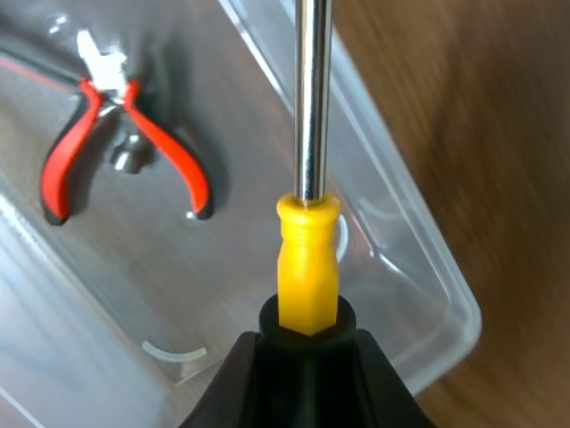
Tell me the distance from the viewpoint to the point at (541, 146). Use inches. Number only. 10.9
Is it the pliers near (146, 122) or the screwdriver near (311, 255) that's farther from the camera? pliers
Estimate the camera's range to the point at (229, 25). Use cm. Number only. 23.1
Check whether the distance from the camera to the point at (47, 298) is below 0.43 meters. yes
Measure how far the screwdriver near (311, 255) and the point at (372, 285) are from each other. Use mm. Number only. 212
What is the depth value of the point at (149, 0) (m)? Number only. 0.223
